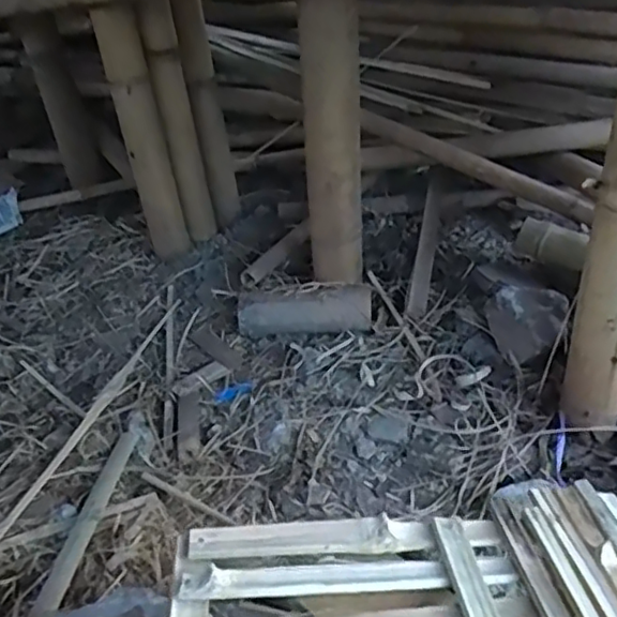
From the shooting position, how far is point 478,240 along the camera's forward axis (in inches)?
59.61

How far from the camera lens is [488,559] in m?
0.550

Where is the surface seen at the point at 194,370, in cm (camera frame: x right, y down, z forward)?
(-21.3, 11.5, 122.8)

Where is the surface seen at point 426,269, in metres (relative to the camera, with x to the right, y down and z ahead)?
(0.236, -0.078, 1.312)

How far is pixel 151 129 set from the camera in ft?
4.566

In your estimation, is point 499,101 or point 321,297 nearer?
point 321,297

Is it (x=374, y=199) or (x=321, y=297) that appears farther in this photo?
(x=374, y=199)

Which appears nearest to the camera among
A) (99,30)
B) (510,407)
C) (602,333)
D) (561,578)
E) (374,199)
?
(561,578)

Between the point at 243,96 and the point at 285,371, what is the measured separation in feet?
2.433

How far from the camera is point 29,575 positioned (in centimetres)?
89.9

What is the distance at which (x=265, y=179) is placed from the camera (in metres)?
1.690

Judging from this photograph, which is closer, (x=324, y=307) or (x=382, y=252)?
(x=324, y=307)

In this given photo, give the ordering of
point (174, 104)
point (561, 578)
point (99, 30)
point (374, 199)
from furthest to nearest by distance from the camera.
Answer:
point (374, 199) → point (174, 104) → point (99, 30) → point (561, 578)

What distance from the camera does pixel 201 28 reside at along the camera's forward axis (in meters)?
1.340

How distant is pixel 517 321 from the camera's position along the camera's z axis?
1151 mm

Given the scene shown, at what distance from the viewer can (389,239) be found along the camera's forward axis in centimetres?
148.3

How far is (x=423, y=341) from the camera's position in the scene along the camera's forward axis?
124.5 centimetres

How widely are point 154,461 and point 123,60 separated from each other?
759 millimetres

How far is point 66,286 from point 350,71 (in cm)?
81.3

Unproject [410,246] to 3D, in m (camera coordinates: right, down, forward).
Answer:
(0.229, -0.138, 1.471)

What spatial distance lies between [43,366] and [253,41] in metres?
0.850

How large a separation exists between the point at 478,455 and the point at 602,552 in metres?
0.492

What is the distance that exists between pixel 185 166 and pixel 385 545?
3.687 feet
